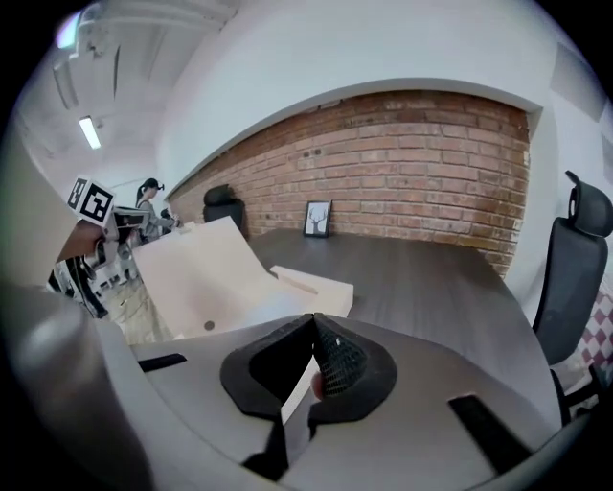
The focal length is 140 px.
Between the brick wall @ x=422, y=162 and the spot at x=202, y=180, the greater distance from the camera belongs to the spot at x=202, y=180.
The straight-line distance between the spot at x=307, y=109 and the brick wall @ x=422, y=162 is 24 inches.
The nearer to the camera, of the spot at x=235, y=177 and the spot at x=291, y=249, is the spot at x=291, y=249.
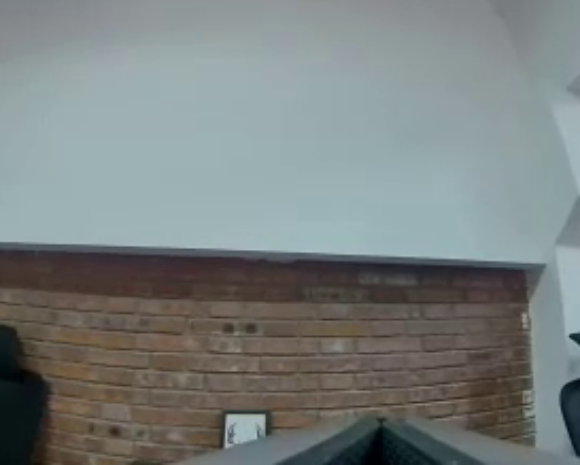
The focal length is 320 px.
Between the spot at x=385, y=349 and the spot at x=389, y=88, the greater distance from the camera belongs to the spot at x=389, y=88.
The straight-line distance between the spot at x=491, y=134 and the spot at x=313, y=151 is 28 inches.
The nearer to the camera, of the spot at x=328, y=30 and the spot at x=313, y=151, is the spot at x=313, y=151.
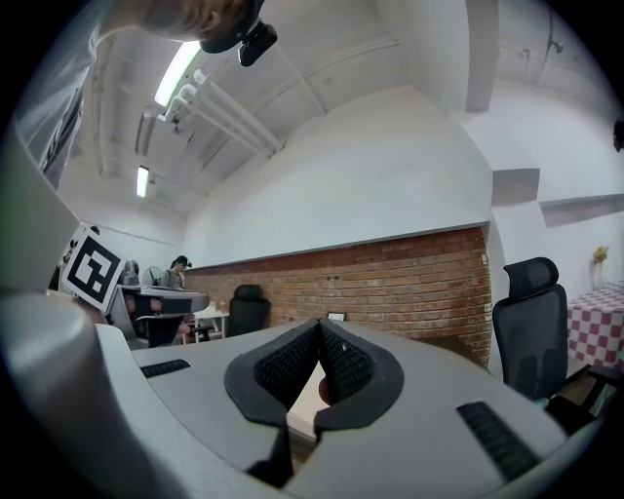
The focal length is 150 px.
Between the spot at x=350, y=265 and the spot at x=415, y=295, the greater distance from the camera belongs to the spot at x=350, y=265.
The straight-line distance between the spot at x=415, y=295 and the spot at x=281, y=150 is 80 inches.
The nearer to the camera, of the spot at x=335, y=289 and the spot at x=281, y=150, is the spot at x=335, y=289.
